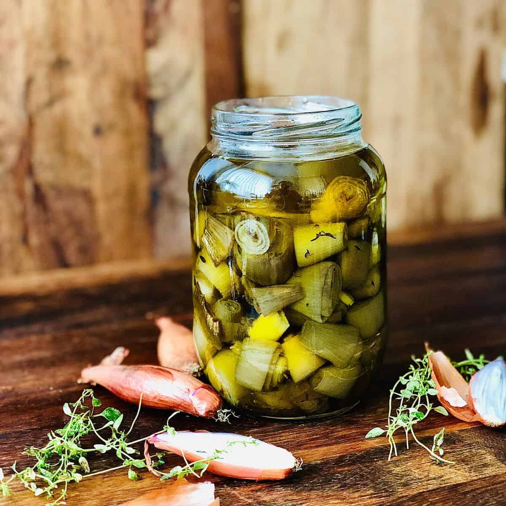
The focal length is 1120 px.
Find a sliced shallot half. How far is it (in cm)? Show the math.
Pixel: (229, 453)
Edge pixels: (149, 438), (296, 467)
Size in pixels = sqrt((296 - 149)^2 + (467 - 438)^2) = 150 px
Real size ≈ 7.7 cm
Distance from the camera = focal length * real size / size in pixels = 1120 * 7.7 / 150 = 57.5 cm
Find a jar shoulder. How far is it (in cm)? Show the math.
Pixel: (283, 172)
Edge pixels: (189, 175), (384, 169)
Size in pixels = sqrt((384 - 189)^2 + (175 - 169)^2) = 195 px
Real size ≈ 10.4 cm
Distance from the camera = focal length * real size / size in pixels = 1120 * 10.4 / 195 = 59.7 cm
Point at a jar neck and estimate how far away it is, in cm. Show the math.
Pixel: (286, 127)
Edge pixels: (212, 129), (361, 126)
Size in pixels = sqrt((361 - 212)^2 + (129 - 126)^2) = 149 px
Real size ≈ 8.1 cm
Distance from the camera = focal length * real size / size in pixels = 1120 * 8.1 / 149 = 60.9 cm
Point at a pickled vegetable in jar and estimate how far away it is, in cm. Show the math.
Pixel: (290, 255)
Edge pixels: (285, 98), (292, 417)
Size in pixels = sqrt((292 - 285)^2 + (417 - 98)^2) = 319 px
Real size ≈ 17.1 cm
Distance from the camera = focal length * real size / size in pixels = 1120 * 17.1 / 319 = 60.0 cm
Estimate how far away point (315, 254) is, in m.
0.587
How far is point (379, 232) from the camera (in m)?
0.624
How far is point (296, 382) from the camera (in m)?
0.597
